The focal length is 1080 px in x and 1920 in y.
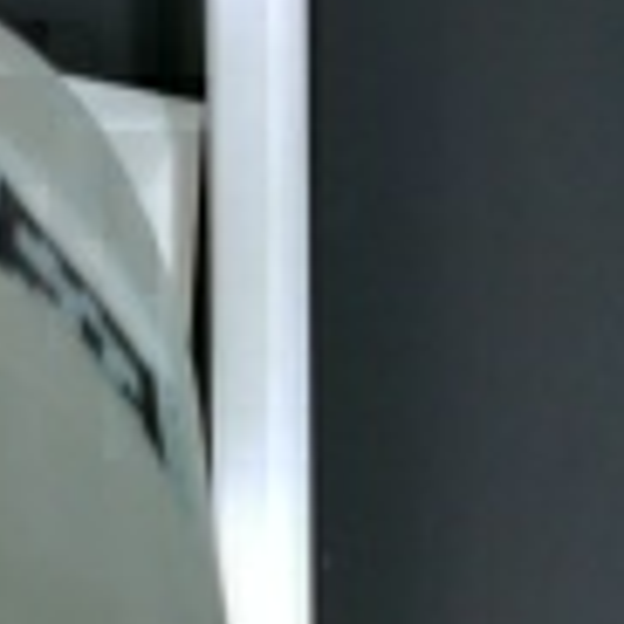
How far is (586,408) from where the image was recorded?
0.287 metres

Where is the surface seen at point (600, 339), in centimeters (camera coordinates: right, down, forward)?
(7.2, 0.4, 28.6)

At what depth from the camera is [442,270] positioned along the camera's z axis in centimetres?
27.9

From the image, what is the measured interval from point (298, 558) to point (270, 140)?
5.3cm

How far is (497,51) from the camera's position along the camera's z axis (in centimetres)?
27.8

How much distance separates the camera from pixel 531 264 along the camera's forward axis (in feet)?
0.926

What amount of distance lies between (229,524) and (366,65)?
7.6cm

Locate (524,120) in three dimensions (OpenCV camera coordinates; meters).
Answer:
(0.052, -0.027, 0.280)

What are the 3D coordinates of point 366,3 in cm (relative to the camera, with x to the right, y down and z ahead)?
(1.3, -4.3, 27.2)

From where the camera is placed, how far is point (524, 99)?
11.02 inches

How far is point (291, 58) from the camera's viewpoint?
238 millimetres

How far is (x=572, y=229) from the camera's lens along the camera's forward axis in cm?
28.4

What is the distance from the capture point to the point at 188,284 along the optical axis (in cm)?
25.4

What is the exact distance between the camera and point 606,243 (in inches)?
11.23

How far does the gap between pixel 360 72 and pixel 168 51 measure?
0.048m
